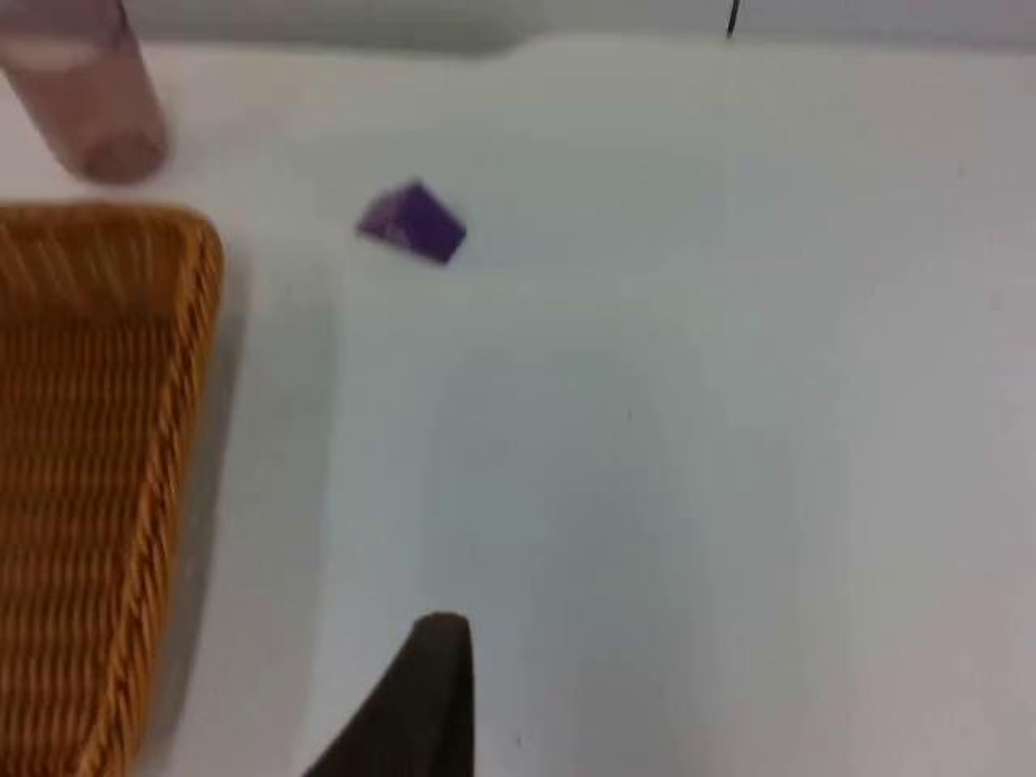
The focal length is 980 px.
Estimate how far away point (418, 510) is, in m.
0.463
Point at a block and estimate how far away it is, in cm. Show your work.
Position in the image: (413, 222)
Edge pixels: (372, 201), (464, 236)
Apparent span = √((464 − 372)² + (236 − 201)²) = 98 px
Real span ≈ 5.7 cm
Distance = focal length × real span / apparent span = 980 × 5.7 / 98 = 57.0 cm
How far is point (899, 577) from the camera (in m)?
0.445
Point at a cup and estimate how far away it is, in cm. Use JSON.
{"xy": [89, 89], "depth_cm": 50.8}
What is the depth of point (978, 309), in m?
0.520
